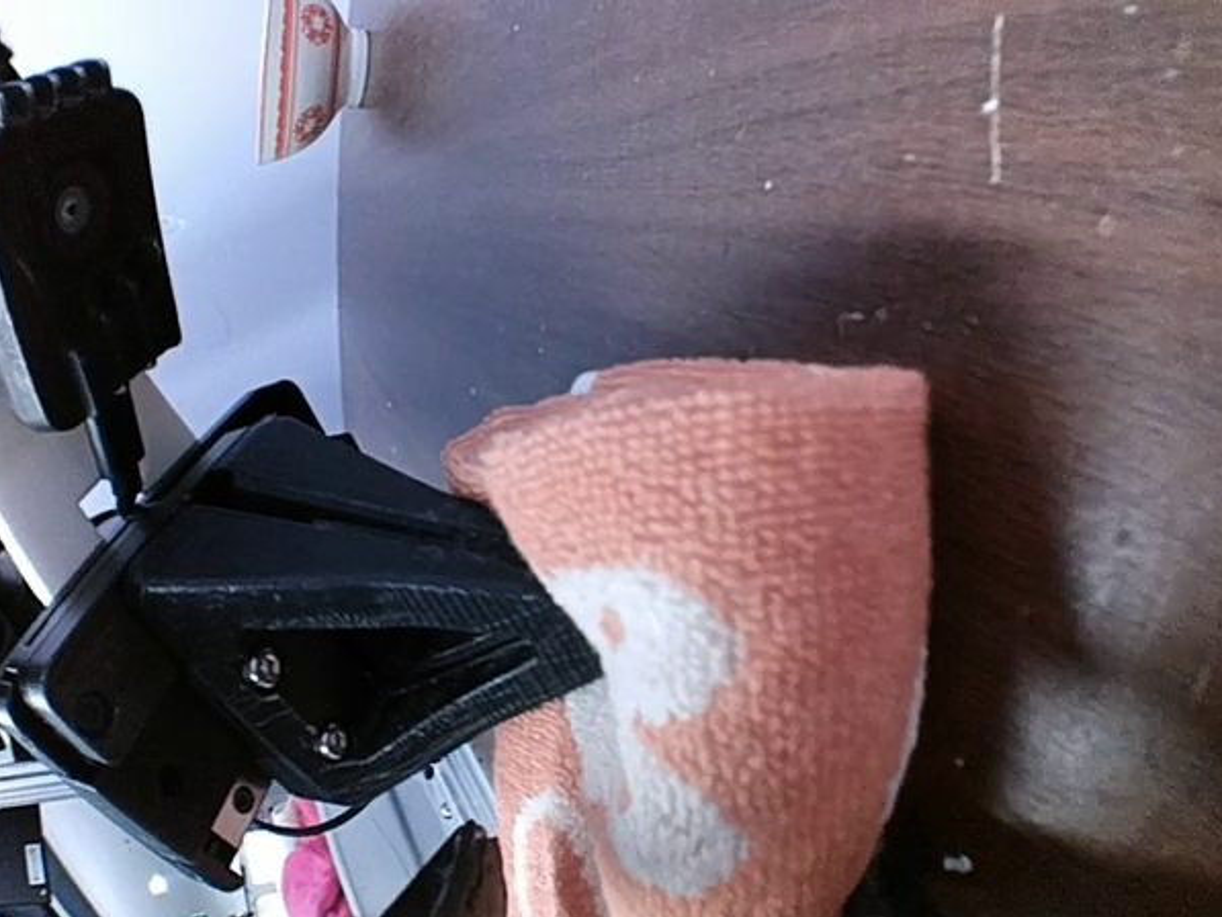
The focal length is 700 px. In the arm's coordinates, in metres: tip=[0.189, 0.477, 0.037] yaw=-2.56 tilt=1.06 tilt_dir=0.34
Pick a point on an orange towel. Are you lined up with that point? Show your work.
Orange towel: at (721, 516)
Going straight down, the gripper lands at: (783, 805)
Gap right in the picture ≈ 0.021 m, after correcting for the viewing angle (in raw pixels, the point is left of the landing spot)
Gap up in the picture ≈ 0.057 m
Picture right, in the arm's axes = (cos(yaw), sin(yaw)) = (cos(-2.56), sin(-2.56)) = (-0.836, -0.549)
Picture up, in the arm's axes = (-sin(yaw), cos(yaw)) = (0.549, -0.836)
Move = gap right × picture right + gap up × picture up = 0.021 × (-0.836, -0.549) + 0.057 × (0.549, -0.836) = (0.014, -0.059) m
Goal = tip + move = (0.189, 0.477) + (0.014, -0.059) = (0.203, 0.418) m
Length of the move = √(0.014² + (-0.059)²) = 0.061 m
Lined up (within 0.02 m)? 0.061 ≥ 0.02, so no
